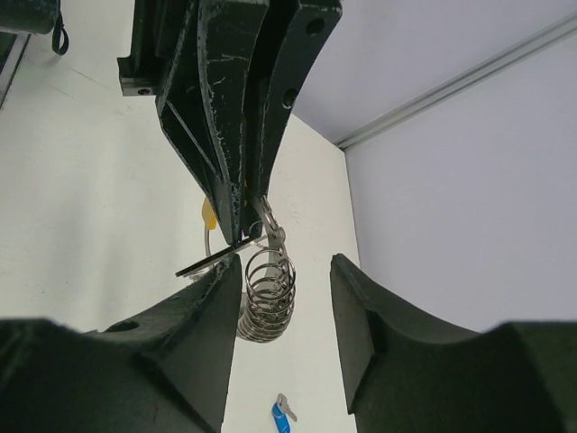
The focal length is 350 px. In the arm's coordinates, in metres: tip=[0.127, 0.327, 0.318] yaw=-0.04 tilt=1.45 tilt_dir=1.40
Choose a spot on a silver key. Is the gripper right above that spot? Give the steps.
Silver key: pixel (283, 403)
Going straight down, the gripper lands at: (49, 343)
Offset right in the image ~ 0.322 m
Offset up in the image ~ -0.043 m
Image right, in the arm's axes = (cos(yaw), sin(yaw)) = (cos(-0.04), sin(-0.04)) = (0.999, -0.040)
Image up, in the arm's axes = (-sin(yaw), cos(yaw)) = (0.040, 0.999)
Move = offset right * image right + offset up * image up = 0.322 * (0.999, -0.040) + (-0.043) * (0.040, 0.999) = (0.320, -0.056) m
Target = tip + move = (0.127, 0.327) + (0.320, -0.056) = (0.447, 0.271) m
Length of the move = sqrt(0.320**2 + (-0.056)**2) = 0.325 m
Lined up (within 0.02 m)? 0.325 >= 0.02, so no
